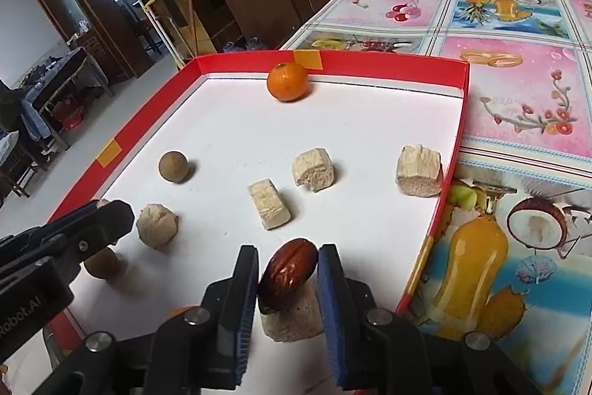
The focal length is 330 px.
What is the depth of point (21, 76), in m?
3.313
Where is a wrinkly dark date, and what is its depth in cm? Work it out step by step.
Position in the image: (293, 263)
Edges: (261, 312), (308, 240)
Size in pixels = √((308 - 261)² + (312 - 240)²) = 86 px
Physical size ≈ 3.3 cm
Distance from the camera = focal length · physical size / size in pixels = 330 · 3.3 / 86 = 12.7 cm
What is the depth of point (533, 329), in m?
0.095
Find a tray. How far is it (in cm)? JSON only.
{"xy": [369, 106], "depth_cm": 21.7}
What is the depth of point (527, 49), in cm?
20.2
